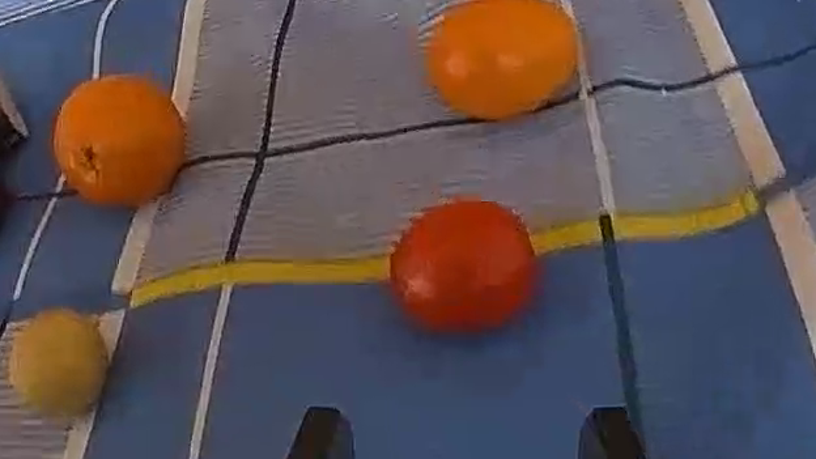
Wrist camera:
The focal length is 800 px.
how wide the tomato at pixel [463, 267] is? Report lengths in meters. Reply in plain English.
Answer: Something like 0.031 metres.
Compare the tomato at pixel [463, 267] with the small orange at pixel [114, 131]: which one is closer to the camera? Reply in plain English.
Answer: That would be the tomato.
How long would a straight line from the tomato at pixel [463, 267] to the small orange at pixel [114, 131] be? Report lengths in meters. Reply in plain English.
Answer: The distance is about 0.113 metres.
